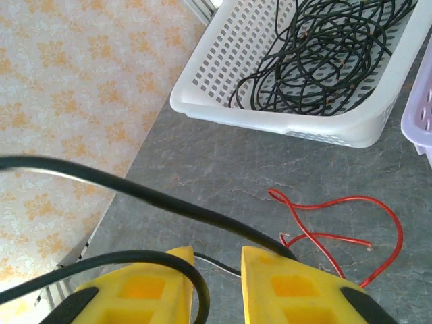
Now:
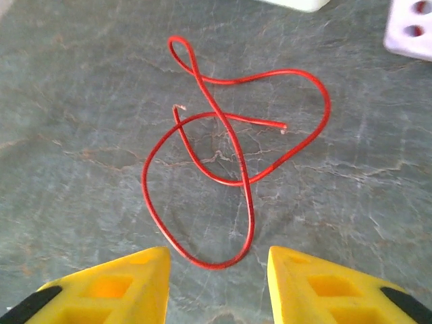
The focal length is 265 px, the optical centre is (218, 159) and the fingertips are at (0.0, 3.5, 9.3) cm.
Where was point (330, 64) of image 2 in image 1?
[392, 187]
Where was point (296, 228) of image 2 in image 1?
out of view
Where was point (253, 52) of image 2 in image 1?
[328, 181]
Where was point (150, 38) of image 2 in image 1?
[245, 174]
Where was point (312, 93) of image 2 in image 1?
[384, 212]
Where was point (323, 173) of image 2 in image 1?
[413, 280]
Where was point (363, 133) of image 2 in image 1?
out of view
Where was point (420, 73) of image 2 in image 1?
out of view
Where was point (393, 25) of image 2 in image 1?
out of view
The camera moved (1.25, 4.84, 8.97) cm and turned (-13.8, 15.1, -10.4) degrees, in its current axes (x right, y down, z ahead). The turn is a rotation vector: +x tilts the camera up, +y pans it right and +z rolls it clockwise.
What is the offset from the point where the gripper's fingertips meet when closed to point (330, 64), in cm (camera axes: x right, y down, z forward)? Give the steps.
Match in image 1: (392, 187)
Lens distortion: small
With the camera's turn undone = (392, 187) rotated by (13.8, -15.1, 10.4) degrees = (303, 145)
Parallax in y = 145 − 64 = 81 px
Pixels from centre = 145 − 159 = -14 px
Depth = (focal length × move down − pixels from centre × move ahead) ÷ parallax = (265 × 4.84 − (-14) × 8.97) ÷ 81 = (1282.6 − (-125.58)) ÷ 81 = 1408.18 ÷ 81 = 17.4 cm
Right of the camera = (x − centre x) × depth ÷ focal length = (330 − 218) × 17.4 ÷ 265 = 7.4 cm
Down from the camera = (y − centre y) × depth ÷ focal length = (64 − 159) × 17.4 ÷ 265 = -6.2 cm
From the fingertips = (right, down, depth) − fingertips = (7.4, -6.2, 17.4) − (0.0, 3.5, 9.3) = (7.4, -9.7, 8.1) cm
Between the fingers? no
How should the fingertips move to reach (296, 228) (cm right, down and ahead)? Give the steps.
Match in image 1: out of view, so can't triangulate
Depth ≈ 14.5 cm
Right of the camera = (x − centre x) × depth ÷ focal length = (296 − 218) × 14.5 ÷ 265 = 4.3 cm
Down from the camera = (y − centre y) × depth ÷ focal length = (228 − 159) × 14.5 ÷ 265 = 3.8 cm
From the fingertips = (right, down, depth) − fingertips = (4.3, 3.8, 14.5) − (0.0, 3.5, 9.3) = (4.3, 0.3, 5.2) cm
Between the fingers? no
